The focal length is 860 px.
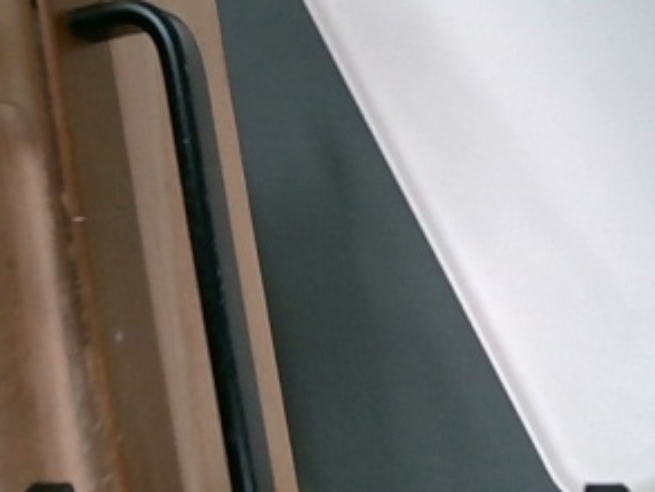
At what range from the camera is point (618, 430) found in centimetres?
43.1

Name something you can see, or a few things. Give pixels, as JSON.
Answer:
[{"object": "black wire handle", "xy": [211, 316]}]

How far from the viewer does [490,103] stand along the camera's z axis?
443 millimetres

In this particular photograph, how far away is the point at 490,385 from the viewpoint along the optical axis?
0.452 meters

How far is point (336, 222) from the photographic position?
0.475 m

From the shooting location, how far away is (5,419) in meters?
0.193

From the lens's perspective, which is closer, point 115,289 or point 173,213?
point 115,289

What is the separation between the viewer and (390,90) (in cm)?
46.0

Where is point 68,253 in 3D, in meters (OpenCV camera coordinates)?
(-0.062, 0.002, 0.209)

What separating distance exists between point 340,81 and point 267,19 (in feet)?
0.188

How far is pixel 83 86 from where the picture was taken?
0.220 m

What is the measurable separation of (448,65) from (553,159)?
7.4 cm

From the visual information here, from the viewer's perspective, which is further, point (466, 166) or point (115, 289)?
point (466, 166)

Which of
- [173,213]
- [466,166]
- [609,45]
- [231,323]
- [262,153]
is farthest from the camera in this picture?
[262,153]

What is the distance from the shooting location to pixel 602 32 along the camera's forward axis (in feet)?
1.385

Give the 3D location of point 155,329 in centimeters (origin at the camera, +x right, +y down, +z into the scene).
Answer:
(-4.5, 2.2, 23.2)

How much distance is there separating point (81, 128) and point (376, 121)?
0.265m

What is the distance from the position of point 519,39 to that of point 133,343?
0.292 m
